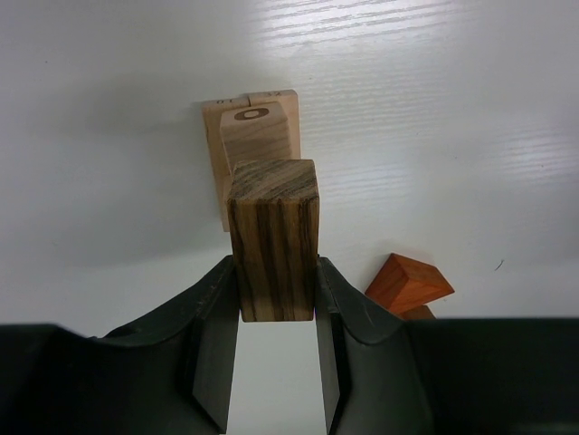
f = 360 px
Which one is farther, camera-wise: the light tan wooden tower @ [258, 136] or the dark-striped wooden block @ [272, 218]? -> light tan wooden tower
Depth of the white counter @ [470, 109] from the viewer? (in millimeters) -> 210
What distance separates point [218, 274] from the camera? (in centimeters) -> 11.8
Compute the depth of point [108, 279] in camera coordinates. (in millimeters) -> 233
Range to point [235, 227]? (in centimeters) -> 11.8
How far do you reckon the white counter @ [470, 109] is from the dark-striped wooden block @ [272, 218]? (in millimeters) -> 161
